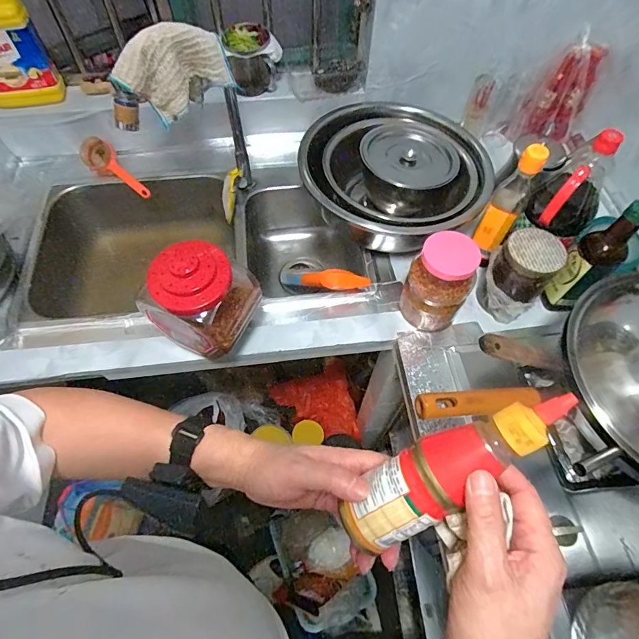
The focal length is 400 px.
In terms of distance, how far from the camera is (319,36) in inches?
35.26

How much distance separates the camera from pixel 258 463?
0.330 meters

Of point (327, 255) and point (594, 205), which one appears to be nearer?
point (594, 205)

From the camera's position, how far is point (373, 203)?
3.059 ft

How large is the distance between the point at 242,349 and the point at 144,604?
1.558ft

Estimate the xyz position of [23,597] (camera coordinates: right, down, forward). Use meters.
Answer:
(-0.154, 0.144, 0.207)

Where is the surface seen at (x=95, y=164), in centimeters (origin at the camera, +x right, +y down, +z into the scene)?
(-53.0, -36.5, 94.2)

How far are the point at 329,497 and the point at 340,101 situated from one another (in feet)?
2.863

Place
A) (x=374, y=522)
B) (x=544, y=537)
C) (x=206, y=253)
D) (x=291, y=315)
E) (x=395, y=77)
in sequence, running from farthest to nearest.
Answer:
(x=395, y=77) > (x=291, y=315) > (x=206, y=253) > (x=374, y=522) > (x=544, y=537)

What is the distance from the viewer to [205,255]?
0.598m

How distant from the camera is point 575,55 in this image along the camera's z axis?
0.833 m

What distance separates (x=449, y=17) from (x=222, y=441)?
897mm

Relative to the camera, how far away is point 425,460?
11.38 inches

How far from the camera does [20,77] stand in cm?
82.3

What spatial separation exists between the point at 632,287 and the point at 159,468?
2.114 feet

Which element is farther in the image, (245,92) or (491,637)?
(245,92)

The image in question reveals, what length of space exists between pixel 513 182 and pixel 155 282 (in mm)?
609

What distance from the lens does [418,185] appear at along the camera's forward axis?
2.628 ft

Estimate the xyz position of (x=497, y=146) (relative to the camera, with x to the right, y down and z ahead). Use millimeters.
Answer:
(445, -437, 1019)

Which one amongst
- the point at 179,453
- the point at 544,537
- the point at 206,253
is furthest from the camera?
the point at 206,253

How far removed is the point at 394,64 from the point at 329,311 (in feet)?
1.865

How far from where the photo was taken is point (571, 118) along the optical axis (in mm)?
929

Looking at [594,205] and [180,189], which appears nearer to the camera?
[594,205]
